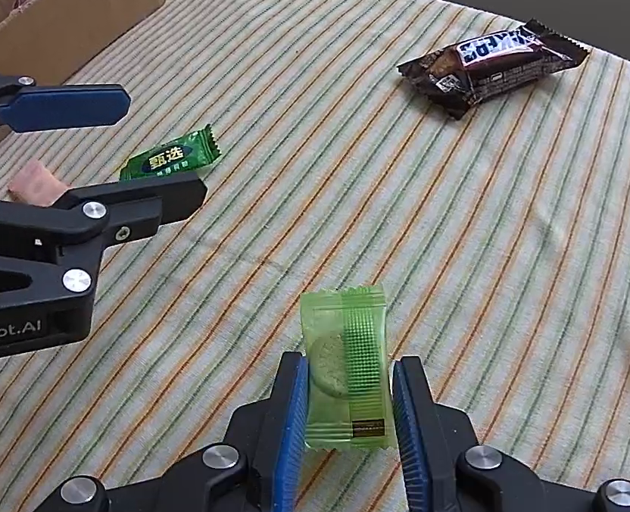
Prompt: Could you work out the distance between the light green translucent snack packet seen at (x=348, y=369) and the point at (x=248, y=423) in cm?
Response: The Euclidean distance from the light green translucent snack packet seen at (x=348, y=369) to the point at (x=248, y=423) measures 3.8cm.

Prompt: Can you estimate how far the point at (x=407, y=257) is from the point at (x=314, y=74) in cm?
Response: The actual distance between the point at (x=314, y=74) and the point at (x=407, y=257) is close to 10.9cm.

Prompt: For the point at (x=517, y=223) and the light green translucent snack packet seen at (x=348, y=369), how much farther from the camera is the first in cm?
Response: The depth of the point at (x=517, y=223) exceeds that of the light green translucent snack packet seen at (x=348, y=369) by 3.5cm.

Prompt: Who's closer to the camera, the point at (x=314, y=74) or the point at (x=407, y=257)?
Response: Of the point at (x=314, y=74) and the point at (x=407, y=257), nearest the camera position is the point at (x=407, y=257).

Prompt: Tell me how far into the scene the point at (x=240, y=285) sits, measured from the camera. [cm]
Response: The point at (x=240, y=285) is at a depth of 16.2cm.

